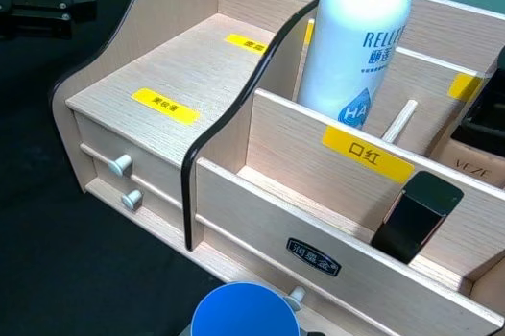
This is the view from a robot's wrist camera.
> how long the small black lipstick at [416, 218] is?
4.0 cm
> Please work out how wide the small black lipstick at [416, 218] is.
1.8 cm
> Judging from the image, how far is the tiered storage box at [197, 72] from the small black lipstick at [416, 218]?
18.7 cm
